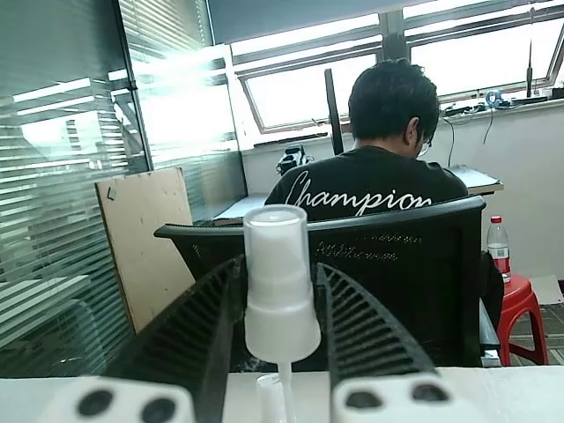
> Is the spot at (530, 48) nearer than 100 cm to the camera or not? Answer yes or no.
no
